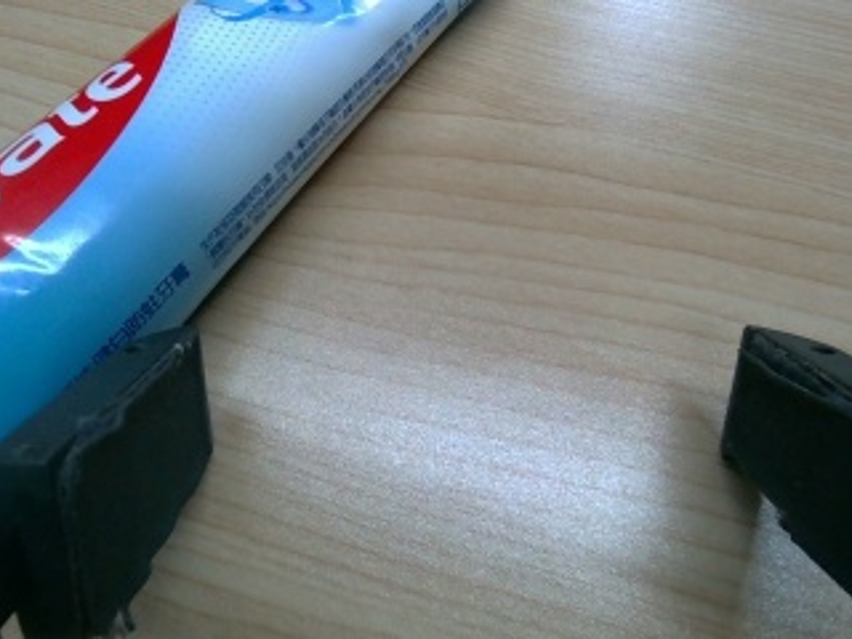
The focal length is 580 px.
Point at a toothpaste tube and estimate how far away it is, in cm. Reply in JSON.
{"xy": [67, 256], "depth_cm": 8.3}
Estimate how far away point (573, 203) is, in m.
0.126
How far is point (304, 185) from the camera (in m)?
0.118
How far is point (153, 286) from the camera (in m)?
0.091
